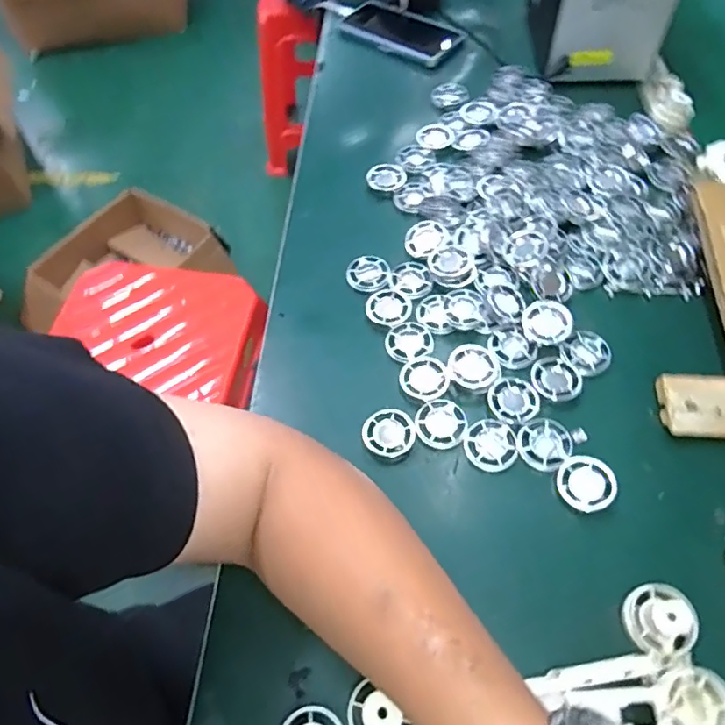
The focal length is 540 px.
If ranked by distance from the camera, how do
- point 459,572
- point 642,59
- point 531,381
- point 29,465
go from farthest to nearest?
1. point 642,59
2. point 531,381
3. point 459,572
4. point 29,465

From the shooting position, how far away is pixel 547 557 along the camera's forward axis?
0.385 metres

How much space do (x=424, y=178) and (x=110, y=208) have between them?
1.174 meters

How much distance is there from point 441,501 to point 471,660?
0.183 m

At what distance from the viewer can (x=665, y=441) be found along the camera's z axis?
16.26 inches

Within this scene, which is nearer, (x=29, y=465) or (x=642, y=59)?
(x=29, y=465)

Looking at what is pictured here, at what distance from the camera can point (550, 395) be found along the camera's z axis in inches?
17.04

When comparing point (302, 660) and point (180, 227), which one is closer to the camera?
point (302, 660)

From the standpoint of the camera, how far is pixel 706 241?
0.479m

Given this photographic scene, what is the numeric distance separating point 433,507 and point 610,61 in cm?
56.5

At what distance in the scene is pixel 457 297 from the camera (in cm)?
47.9

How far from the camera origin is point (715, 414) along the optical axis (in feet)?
1.332

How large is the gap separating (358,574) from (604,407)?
260mm

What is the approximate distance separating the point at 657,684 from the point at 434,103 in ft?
1.970

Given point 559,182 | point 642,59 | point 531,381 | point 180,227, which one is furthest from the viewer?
point 180,227

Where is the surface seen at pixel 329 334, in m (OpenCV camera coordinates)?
(-0.029, -0.025, 0.479)

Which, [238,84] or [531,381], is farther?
[238,84]

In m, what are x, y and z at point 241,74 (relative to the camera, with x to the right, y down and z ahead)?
(-0.400, -0.955, 1.794)

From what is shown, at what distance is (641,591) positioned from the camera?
0.348 metres

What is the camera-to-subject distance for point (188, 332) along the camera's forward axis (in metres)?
0.805

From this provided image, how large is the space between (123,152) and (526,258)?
166.2 centimetres

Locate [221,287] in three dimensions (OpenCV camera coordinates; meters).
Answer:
(-0.213, -0.114, 0.825)

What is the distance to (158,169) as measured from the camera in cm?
171.9
